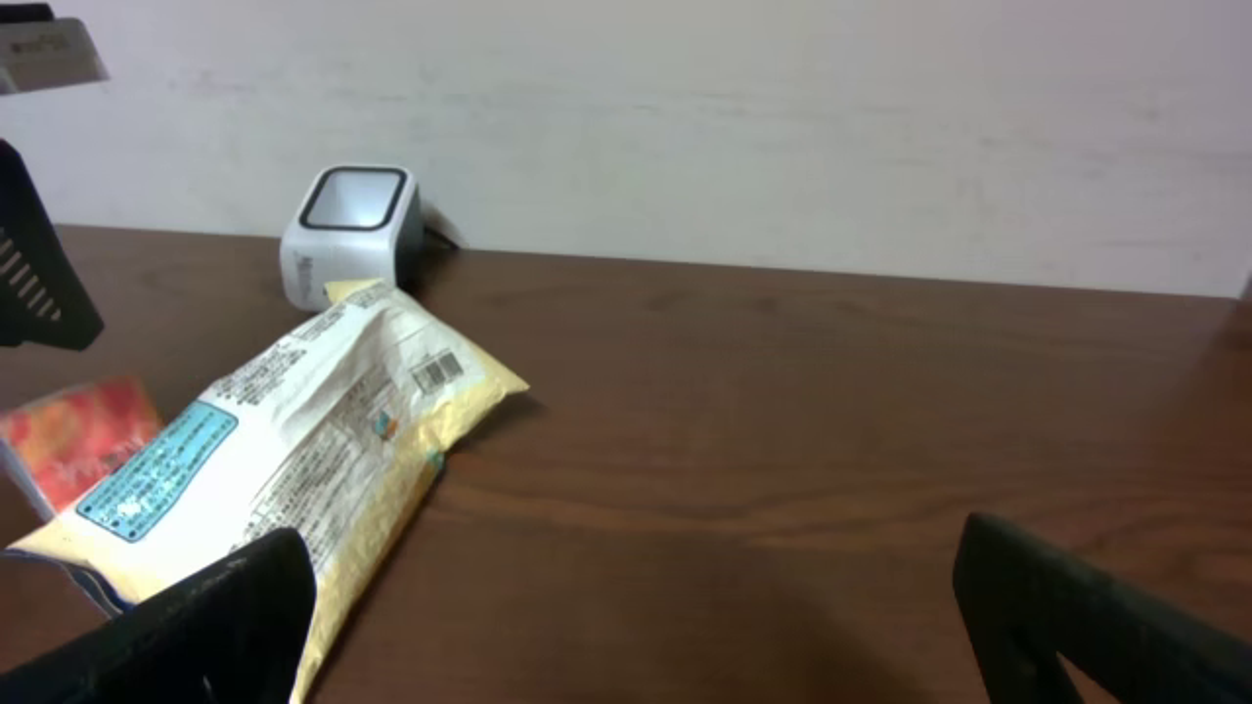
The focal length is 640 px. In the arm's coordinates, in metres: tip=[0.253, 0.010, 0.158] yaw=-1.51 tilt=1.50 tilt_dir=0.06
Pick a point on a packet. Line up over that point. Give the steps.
Packet: at (315, 437)
Going straight down, the gripper lands: below the image
Offset right in the image ≈ -0.133 m
Offset up in the image ≈ 0.157 m
Image right, in the arm's axes = (cos(yaw), sin(yaw)) = (cos(-1.51), sin(-1.51)) = (0.061, -0.998)
Image up, in the arm's axes = (-sin(yaw), cos(yaw)) = (0.998, 0.061)
Move = offset right · image right + offset up · image up = -0.133 · (0.061, -0.998) + 0.157 · (0.998, 0.061) = (0.149, 0.142) m
Target = tip + move = (0.253, 0.010) + (0.149, 0.142) = (0.402, 0.152) m
Distance to move = √(0.149² + 0.142²) = 0.206 m
Lined up already (within 0.02 m)? 0.206 ≥ 0.02, so no
